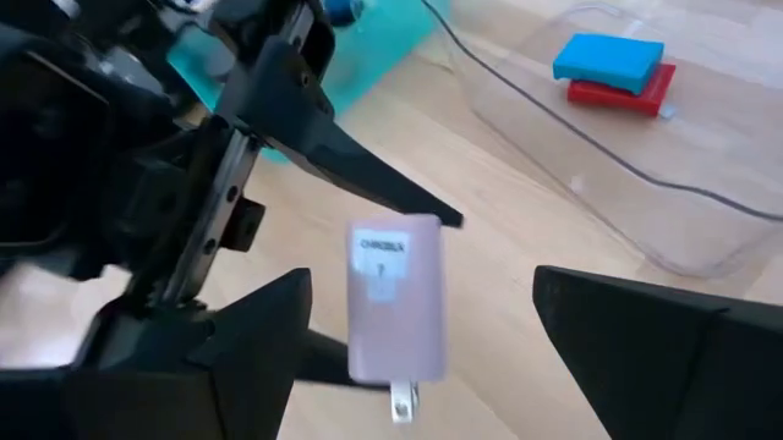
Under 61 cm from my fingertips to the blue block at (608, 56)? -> Yes.
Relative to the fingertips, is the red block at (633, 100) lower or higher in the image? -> Higher.
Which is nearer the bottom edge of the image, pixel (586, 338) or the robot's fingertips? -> Pixel (586, 338).
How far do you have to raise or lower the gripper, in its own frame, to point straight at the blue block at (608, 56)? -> Up 6.4 cm.
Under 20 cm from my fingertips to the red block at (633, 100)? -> No.
